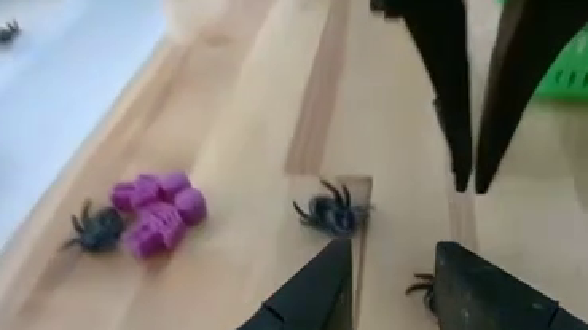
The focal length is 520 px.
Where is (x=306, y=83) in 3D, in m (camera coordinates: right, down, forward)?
(0.008, -0.047, 0.299)

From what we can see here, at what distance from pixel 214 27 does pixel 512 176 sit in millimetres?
236

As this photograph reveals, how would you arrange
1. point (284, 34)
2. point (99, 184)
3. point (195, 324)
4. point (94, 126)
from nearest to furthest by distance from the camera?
point (195, 324)
point (99, 184)
point (94, 126)
point (284, 34)

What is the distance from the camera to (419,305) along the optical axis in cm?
17.7

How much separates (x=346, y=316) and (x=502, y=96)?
11.2 cm

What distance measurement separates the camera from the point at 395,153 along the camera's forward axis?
24.1 centimetres

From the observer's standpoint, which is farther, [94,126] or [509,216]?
[94,126]

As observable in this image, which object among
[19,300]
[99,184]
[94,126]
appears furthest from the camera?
[94,126]

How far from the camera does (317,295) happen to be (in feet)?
0.258

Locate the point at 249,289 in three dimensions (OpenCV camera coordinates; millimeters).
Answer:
(-16, 47, 195)

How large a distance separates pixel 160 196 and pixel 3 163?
6.5cm

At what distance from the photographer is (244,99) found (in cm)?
29.4

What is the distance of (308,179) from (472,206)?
7.4 cm

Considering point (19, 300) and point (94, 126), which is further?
point (94, 126)

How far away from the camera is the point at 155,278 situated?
20.6cm

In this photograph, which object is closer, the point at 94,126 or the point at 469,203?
the point at 469,203

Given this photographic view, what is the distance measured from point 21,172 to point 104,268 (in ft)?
0.206

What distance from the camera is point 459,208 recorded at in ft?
0.686

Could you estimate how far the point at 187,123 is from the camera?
0.933ft

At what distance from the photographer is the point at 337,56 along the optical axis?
317 millimetres

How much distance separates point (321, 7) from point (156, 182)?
20.1cm

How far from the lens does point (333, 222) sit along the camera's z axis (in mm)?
210

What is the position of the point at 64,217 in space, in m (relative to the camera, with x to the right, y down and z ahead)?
(-0.102, 0.024, 0.241)
